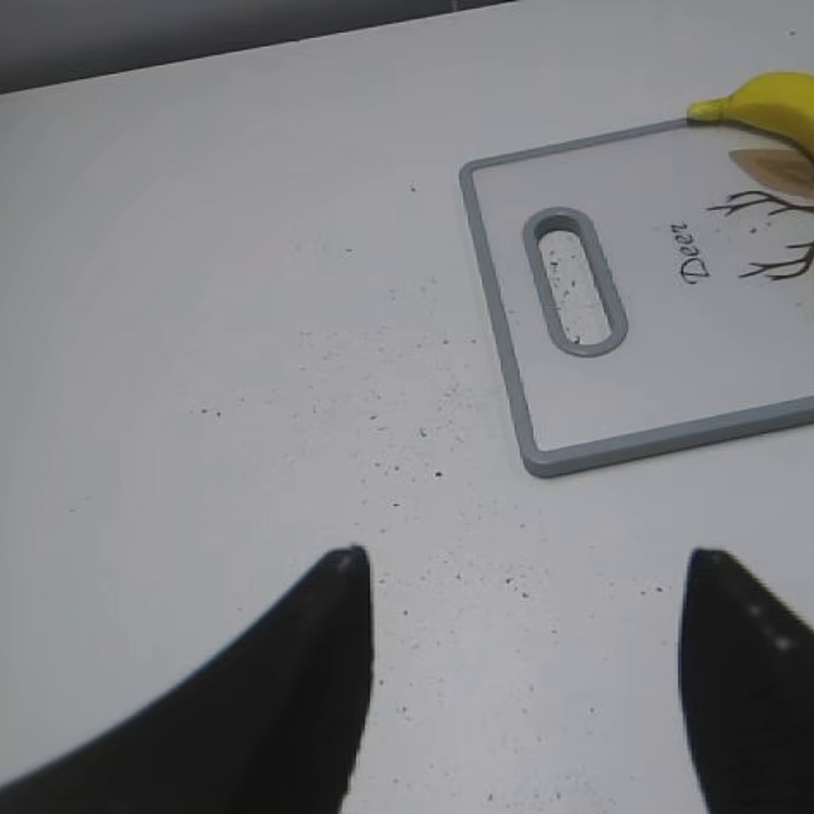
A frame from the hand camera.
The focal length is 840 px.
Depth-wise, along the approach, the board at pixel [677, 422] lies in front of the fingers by 25.5 cm.
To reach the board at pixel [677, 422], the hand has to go right.
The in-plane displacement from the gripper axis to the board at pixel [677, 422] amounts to 7.2 cm to the right and 7.7 cm down.
